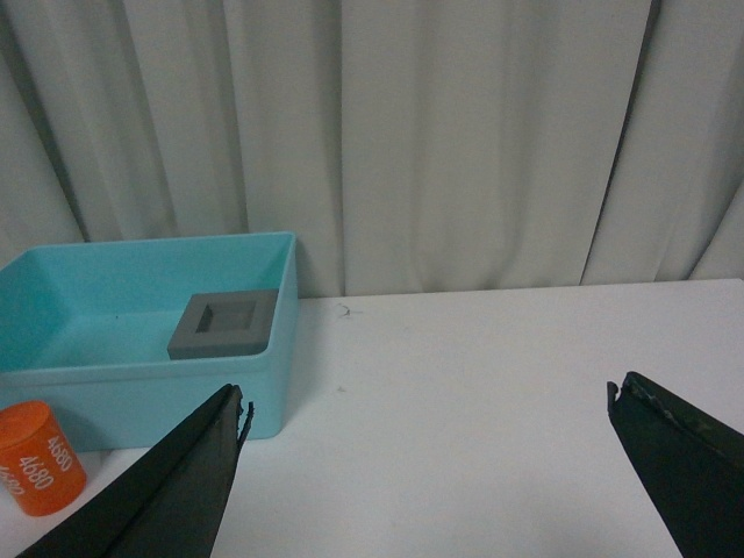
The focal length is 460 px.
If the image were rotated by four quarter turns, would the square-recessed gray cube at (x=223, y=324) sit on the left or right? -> Left.
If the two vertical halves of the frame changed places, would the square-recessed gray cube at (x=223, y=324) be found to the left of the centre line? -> No.
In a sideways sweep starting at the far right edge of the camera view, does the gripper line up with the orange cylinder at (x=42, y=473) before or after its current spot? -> After.
